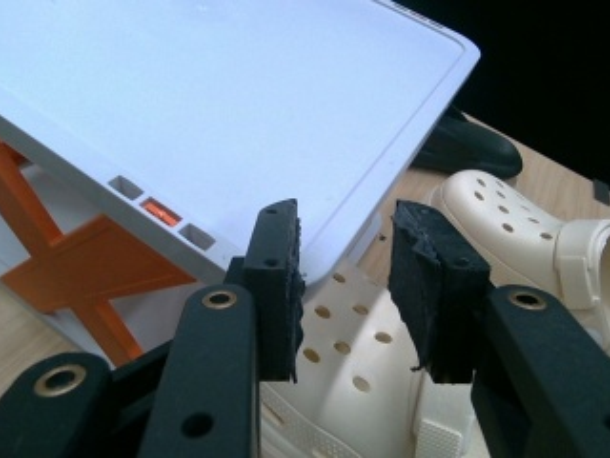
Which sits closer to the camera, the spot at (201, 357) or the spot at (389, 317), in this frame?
the spot at (201, 357)
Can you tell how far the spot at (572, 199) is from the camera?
0.498 metres
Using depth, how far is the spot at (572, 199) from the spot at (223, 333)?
0.552 metres
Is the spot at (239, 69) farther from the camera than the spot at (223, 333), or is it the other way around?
the spot at (239, 69)
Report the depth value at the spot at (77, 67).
0.157 metres
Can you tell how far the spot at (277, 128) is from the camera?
0.163 metres
